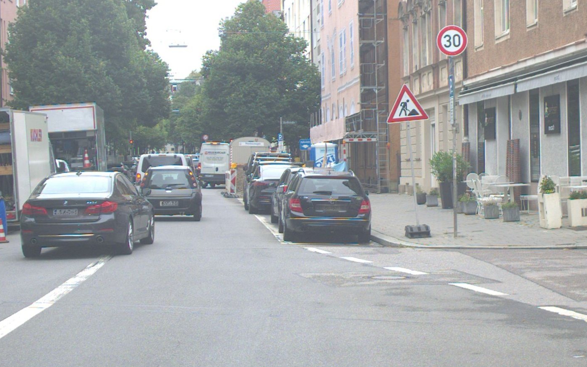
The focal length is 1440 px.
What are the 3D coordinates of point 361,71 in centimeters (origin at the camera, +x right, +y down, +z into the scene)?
(319, -526, 6773)

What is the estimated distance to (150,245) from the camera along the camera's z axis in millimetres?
27196

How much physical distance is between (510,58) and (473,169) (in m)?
3.92

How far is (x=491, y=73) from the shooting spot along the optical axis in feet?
143

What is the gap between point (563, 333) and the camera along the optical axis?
13216mm

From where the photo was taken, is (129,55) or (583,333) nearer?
(583,333)

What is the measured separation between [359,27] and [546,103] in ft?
109

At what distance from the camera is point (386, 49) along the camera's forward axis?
231 ft

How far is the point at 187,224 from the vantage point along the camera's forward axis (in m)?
34.9

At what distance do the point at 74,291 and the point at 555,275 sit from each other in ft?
20.7

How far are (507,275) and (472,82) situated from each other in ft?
89.7

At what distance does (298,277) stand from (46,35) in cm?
5639

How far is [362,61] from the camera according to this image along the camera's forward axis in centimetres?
6734

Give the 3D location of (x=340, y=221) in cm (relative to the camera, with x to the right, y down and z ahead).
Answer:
(93, 75, 2825)

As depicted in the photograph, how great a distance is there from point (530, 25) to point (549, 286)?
2134 cm

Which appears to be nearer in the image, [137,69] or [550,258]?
[550,258]

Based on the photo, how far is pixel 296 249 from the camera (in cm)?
2591

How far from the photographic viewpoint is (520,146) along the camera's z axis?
41.0 meters

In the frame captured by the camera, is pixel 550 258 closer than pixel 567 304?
No

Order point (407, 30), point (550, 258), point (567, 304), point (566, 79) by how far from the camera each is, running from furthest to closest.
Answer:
point (407, 30), point (566, 79), point (550, 258), point (567, 304)

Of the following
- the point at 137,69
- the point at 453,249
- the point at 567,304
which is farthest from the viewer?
the point at 137,69

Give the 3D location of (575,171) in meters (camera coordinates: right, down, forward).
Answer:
(6.64, -0.27, 33.85)

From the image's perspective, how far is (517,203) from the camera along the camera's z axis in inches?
1254
